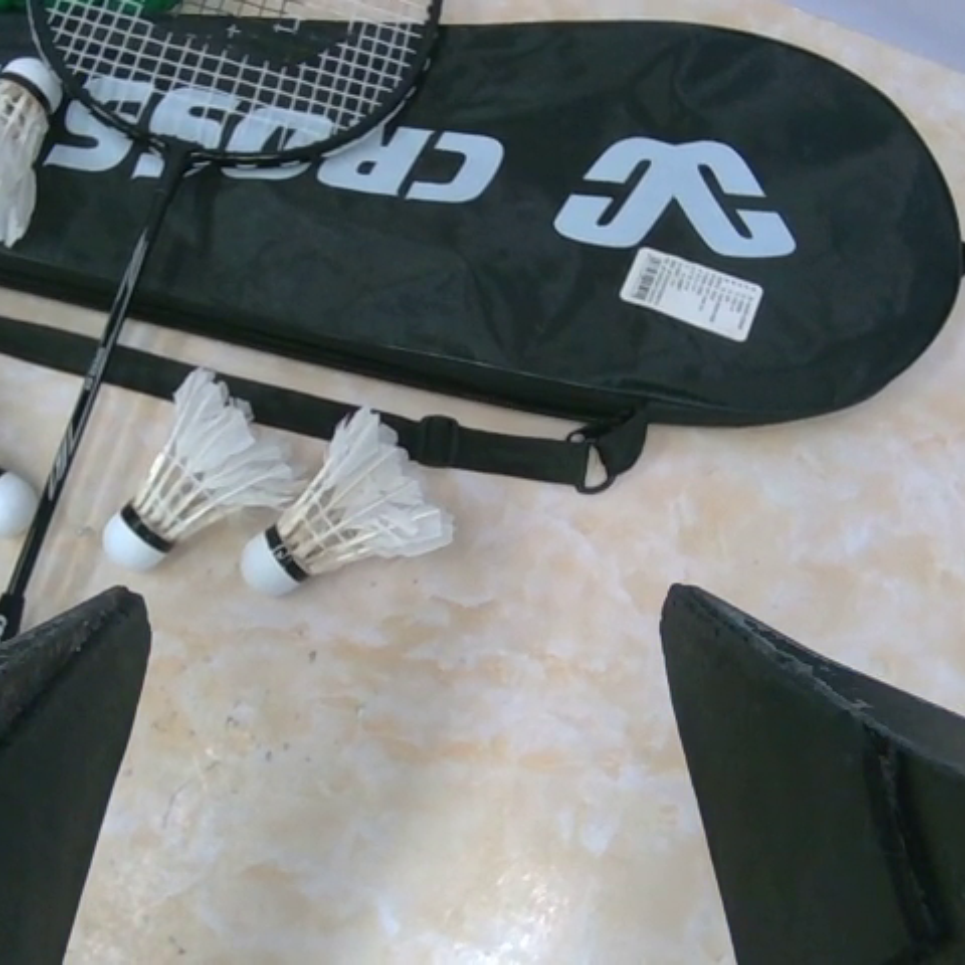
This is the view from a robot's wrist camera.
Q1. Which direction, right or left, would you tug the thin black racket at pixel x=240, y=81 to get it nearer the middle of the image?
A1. Right.

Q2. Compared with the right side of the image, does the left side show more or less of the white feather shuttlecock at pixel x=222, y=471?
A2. More.

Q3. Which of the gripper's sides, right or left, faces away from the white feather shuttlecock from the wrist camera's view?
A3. Right.

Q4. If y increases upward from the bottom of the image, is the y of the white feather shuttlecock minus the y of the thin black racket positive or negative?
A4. Negative.

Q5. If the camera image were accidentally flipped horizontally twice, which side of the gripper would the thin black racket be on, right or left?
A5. Left.

